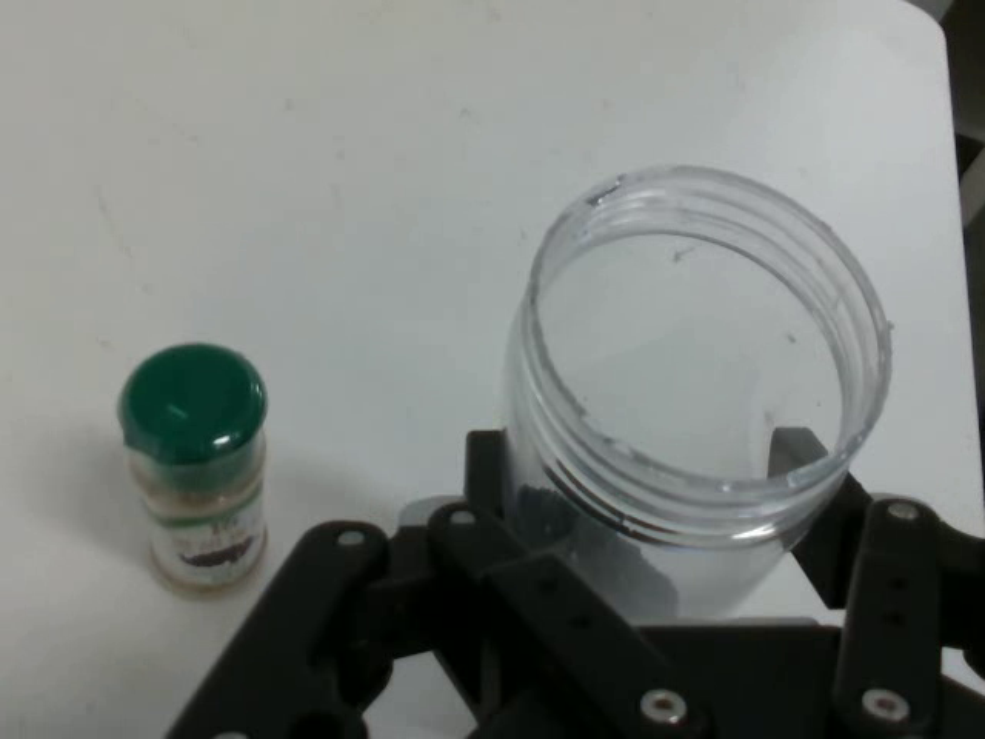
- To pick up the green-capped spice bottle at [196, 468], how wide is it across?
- Best guess: 36 mm.
